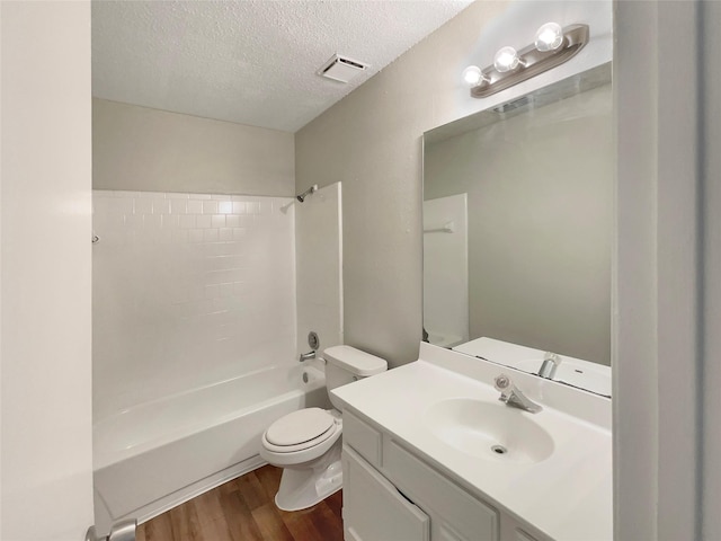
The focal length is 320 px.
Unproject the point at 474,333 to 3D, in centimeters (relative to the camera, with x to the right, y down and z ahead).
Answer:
(51, 28, 141)

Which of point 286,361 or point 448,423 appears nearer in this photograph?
point 448,423

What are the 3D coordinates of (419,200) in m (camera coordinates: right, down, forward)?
(0.30, -0.36, 1.61)

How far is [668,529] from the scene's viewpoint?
0.88 feet

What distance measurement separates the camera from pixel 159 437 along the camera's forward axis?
1.77m

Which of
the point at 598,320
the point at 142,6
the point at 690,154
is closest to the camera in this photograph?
the point at 690,154

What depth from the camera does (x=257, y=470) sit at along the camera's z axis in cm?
204

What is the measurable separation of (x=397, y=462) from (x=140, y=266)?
211 centimetres

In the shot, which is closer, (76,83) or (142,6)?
(76,83)

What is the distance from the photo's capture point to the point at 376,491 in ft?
3.68

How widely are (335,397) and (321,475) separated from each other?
34.0 inches

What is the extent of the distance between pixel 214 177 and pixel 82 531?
236cm

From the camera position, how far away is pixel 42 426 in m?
0.35

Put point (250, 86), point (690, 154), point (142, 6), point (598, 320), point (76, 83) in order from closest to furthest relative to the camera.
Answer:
1. point (690, 154)
2. point (76, 83)
3. point (598, 320)
4. point (142, 6)
5. point (250, 86)

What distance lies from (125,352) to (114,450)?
0.62 m

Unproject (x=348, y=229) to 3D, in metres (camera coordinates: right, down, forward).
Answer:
(-0.08, -0.28, 2.12)

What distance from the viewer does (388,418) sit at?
1073 millimetres

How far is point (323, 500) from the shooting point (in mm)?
1765

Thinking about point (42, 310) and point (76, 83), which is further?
point (76, 83)

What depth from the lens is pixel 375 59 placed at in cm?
170

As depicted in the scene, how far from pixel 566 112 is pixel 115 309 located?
8.80 ft

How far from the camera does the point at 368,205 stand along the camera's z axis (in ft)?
6.33

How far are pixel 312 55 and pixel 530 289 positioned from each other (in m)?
1.57
